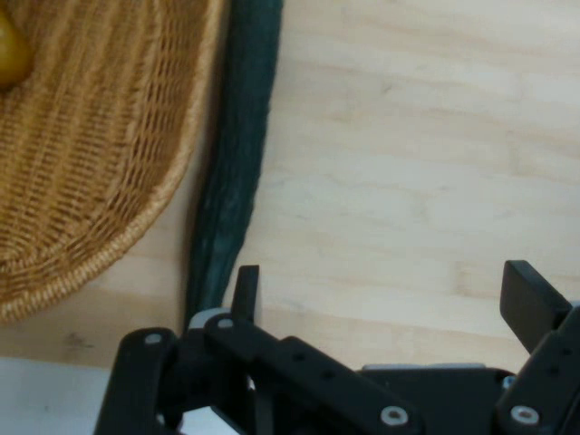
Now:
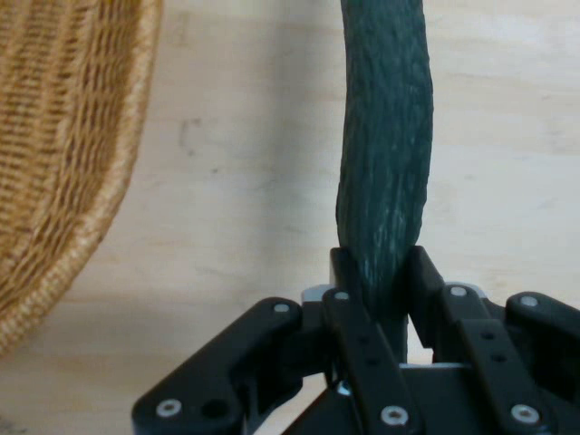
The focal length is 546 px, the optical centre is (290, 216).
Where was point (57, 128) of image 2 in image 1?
[127, 128]
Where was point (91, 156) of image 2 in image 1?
[153, 150]
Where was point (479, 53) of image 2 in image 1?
[456, 92]
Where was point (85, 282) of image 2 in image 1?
[141, 244]
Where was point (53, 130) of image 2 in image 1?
[124, 130]
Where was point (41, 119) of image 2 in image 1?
[115, 120]
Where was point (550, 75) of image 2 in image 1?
[511, 113]
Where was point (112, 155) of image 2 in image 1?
[177, 148]
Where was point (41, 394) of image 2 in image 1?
[104, 322]
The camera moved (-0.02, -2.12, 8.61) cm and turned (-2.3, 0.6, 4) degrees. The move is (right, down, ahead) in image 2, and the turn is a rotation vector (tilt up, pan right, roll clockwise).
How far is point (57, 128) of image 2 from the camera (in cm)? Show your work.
Same point in image 1: (127, 128)
Lens distortion: small
Corrected for the turn = (127, 128) rotated by (2.3, -0.6, -4) degrees = (113, 117)
Disparity in x = 113 − 57 = 56 px
Pixels from centre = 113 − 290 = -177 px
Depth = (focal length × move right − pixels from centre × move ahead) ÷ disparity = (546 × (-0.02) − (-177) × 8.61) ÷ 56 = (-10.92 − (-1523.97)) ÷ 56 = 1513.05 ÷ 56 = 27.0 cm
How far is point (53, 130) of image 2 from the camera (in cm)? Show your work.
Same point in image 1: (124, 130)
Lens distortion: small
Corrected for the turn = (124, 130) rotated by (2.3, -0.6, -4) degrees = (110, 119)
Disparity in x = 110 − 53 = 57 px
Pixels from centre = 110 − 290 = -180 px
Depth = (focal length × move right − pixels from centre × move ahead) ÷ disparity = (546 × (-0.02) − (-180) × 8.61) ÷ 57 = (-10.92 − (-1549.8)) ÷ 57 = 1538.88 ÷ 57 = 27.0 cm
